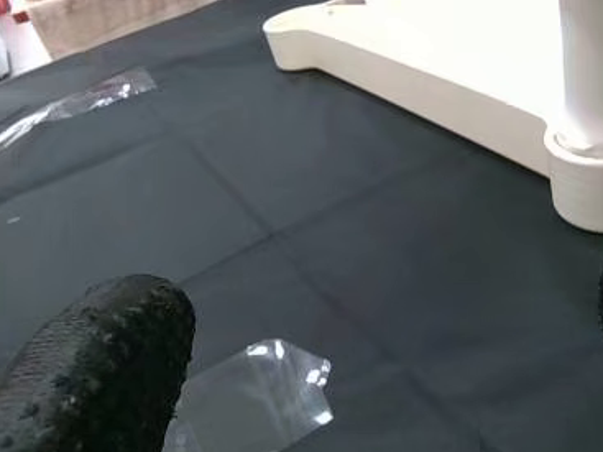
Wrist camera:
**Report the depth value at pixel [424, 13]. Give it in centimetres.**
Roughly 46.6 centimetres.

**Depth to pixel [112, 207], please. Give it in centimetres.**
About 42.5 centimetres.

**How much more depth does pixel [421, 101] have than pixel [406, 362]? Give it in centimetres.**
It's 14.4 centimetres farther away.

